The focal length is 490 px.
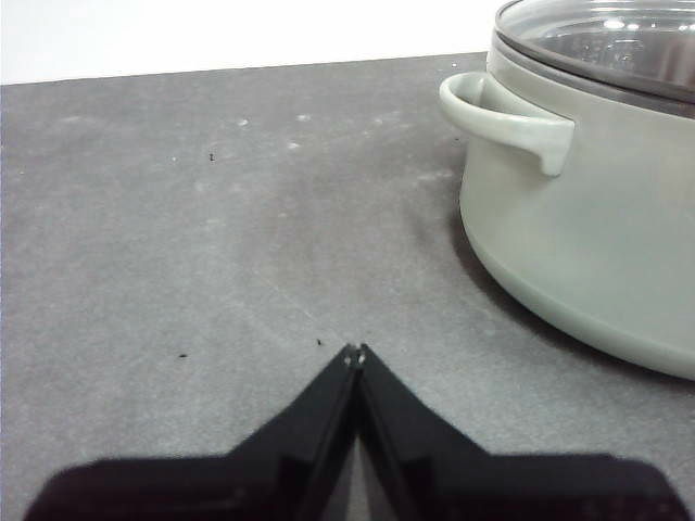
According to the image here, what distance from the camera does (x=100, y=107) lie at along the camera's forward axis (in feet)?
1.857

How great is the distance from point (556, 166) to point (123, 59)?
2.103ft

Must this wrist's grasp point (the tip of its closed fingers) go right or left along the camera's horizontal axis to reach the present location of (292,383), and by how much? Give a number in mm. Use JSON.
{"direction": "left", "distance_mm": 31}

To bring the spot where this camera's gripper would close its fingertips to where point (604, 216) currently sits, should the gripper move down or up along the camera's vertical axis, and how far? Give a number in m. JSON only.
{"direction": "up", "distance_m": 0.045}

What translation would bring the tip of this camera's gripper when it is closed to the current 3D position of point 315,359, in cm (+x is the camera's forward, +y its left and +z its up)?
(12.6, 2.1, -2.5)

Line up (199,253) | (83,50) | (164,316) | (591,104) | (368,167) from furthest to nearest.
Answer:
(83,50) → (368,167) → (199,253) → (164,316) → (591,104)

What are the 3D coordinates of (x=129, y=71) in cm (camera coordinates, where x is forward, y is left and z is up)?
(67.2, 30.6, 25.8)

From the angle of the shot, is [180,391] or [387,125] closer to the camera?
[180,391]

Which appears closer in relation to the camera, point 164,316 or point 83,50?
point 164,316

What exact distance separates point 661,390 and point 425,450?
213mm

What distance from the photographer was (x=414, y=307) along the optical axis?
0.290m

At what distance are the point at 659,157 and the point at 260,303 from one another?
0.698ft

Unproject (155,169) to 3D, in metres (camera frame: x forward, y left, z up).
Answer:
(0.438, 0.177, 0.081)

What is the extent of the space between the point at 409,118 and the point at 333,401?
0.465 m

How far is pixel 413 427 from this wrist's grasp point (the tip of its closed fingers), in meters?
0.047

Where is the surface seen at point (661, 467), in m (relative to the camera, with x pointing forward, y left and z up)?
(0.207, -0.128, -0.087)

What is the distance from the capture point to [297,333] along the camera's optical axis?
10.80 inches

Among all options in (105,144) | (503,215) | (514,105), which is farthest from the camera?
(105,144)

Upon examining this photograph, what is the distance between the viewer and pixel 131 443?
0.729 feet

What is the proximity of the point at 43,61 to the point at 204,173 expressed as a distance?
1.297 ft

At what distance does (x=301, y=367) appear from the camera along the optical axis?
0.255 meters

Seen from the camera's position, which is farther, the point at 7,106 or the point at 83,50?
the point at 83,50

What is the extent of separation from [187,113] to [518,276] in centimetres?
43.2

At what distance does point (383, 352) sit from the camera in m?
0.262

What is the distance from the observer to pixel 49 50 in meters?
0.640

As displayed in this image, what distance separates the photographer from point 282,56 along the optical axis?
2.286ft

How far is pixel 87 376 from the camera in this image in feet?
0.830
